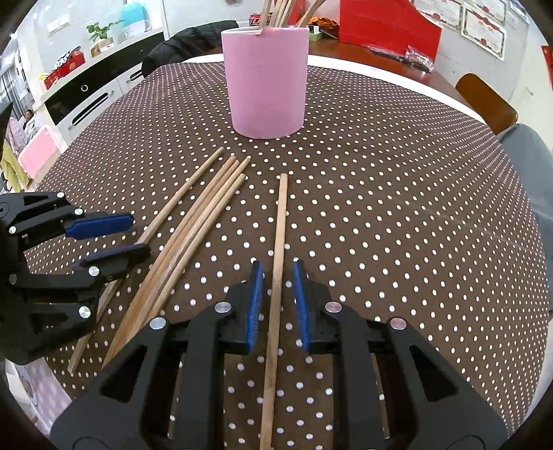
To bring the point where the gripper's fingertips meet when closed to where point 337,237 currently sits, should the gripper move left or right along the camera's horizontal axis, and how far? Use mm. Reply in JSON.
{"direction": "right", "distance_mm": 40}

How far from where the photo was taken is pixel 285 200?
0.516 ft

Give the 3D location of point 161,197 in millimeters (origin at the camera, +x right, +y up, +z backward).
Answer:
(-101, 14, -167)

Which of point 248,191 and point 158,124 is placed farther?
point 158,124

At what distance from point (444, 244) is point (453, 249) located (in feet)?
0.035

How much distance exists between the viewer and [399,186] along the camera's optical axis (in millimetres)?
167

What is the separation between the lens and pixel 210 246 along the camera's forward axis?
0.140 meters

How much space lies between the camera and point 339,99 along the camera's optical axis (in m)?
0.260

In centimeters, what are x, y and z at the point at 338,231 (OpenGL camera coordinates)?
(4.3, -1.2, -14.5)

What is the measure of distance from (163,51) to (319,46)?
19.77 inches

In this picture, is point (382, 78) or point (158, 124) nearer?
point (158, 124)

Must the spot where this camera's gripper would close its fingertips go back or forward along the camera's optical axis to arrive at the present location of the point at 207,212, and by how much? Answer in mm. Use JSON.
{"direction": "forward", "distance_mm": 23}

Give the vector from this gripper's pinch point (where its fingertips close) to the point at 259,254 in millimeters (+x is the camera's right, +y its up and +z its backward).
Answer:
(-13, 10, -7)

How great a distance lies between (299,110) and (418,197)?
14.1 centimetres

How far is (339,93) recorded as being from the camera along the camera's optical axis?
0.270 metres

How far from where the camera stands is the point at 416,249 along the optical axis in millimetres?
133

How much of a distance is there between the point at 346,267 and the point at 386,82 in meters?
0.392

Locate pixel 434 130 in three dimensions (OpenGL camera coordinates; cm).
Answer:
(22.4, 11.8, -22.6)

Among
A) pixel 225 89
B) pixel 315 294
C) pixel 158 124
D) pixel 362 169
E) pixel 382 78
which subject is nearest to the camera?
pixel 315 294

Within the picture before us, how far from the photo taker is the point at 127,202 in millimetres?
165

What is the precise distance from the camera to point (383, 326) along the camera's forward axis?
64 mm

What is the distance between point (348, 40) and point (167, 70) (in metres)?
0.680

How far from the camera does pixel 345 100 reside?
0.843ft

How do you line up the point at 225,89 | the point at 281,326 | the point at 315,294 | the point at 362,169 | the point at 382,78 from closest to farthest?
the point at 315,294 < the point at 281,326 < the point at 362,169 < the point at 225,89 < the point at 382,78

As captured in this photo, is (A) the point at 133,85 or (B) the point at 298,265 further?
(A) the point at 133,85

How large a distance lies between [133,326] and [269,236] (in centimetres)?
11.4

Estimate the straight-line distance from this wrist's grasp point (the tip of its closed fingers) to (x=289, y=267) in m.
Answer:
0.007
